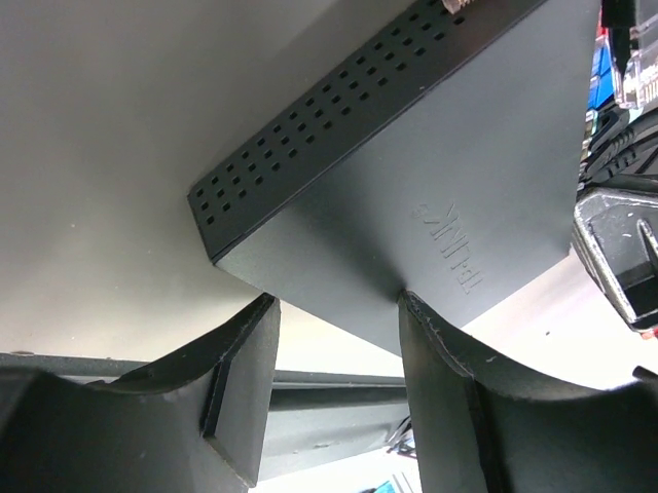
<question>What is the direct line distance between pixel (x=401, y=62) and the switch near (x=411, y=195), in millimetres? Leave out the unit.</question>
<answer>34</answer>
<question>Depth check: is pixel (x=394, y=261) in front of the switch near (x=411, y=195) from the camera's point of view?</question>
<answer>No</answer>
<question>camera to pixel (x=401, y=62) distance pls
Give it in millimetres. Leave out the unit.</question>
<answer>85</answer>
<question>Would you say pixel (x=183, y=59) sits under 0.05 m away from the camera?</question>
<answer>No</answer>
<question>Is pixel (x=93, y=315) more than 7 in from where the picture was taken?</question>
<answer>No</answer>
